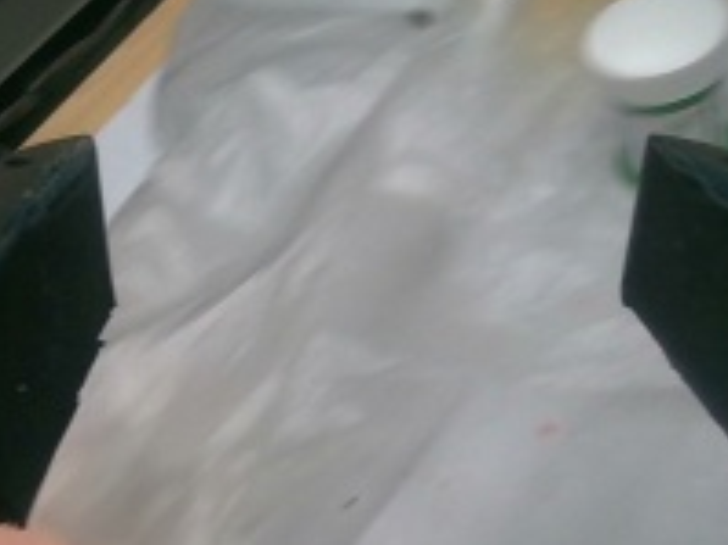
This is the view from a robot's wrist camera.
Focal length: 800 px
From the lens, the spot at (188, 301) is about 32.9 centimetres away.
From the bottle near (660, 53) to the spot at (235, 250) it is 18.4 centimetres.
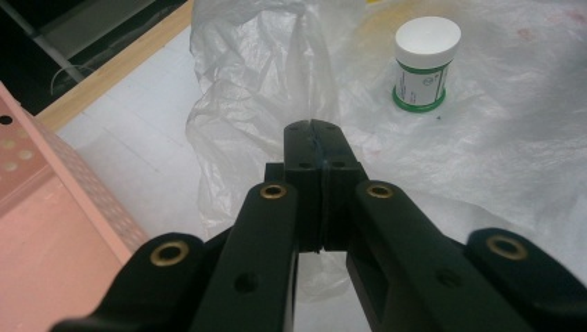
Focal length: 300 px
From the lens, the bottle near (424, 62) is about 19.2 centimetres away.
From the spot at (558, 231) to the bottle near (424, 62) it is 12.4 centimetres.
